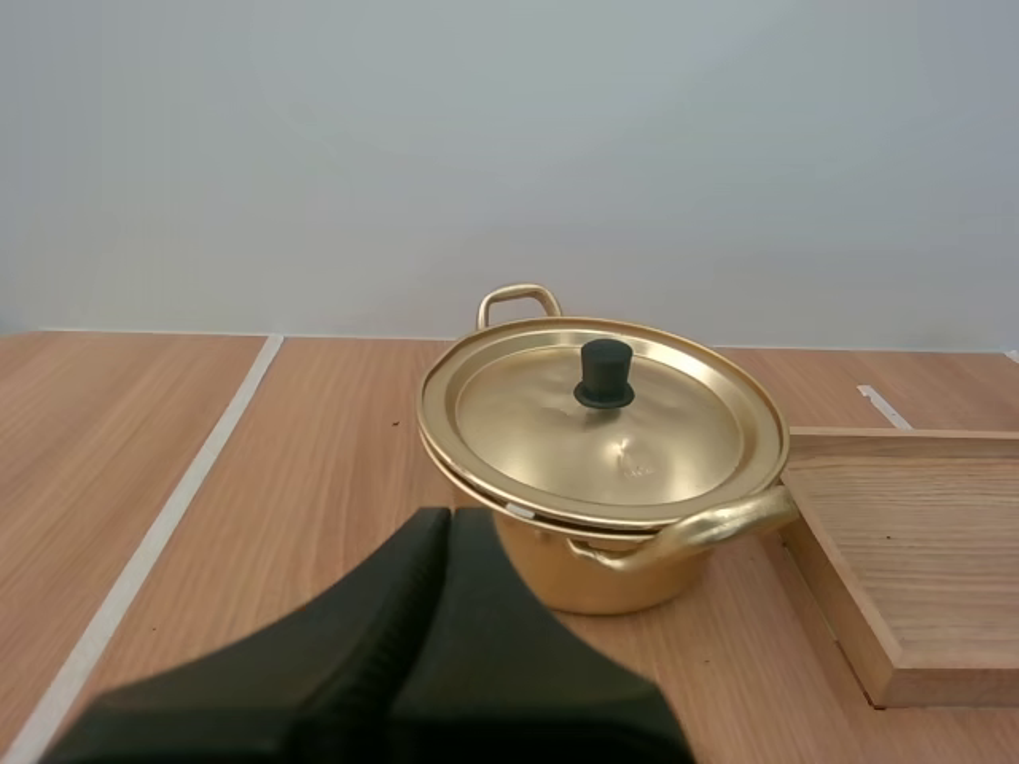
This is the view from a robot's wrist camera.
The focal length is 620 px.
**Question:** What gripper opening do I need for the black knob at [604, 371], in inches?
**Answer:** 0.8 inches

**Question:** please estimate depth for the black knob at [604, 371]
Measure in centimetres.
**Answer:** 27.5 centimetres

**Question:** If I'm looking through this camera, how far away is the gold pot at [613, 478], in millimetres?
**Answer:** 247 millimetres

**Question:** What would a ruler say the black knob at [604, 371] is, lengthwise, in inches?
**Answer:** 1.3 inches

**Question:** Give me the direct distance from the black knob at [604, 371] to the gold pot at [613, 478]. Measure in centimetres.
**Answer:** 5.1 centimetres

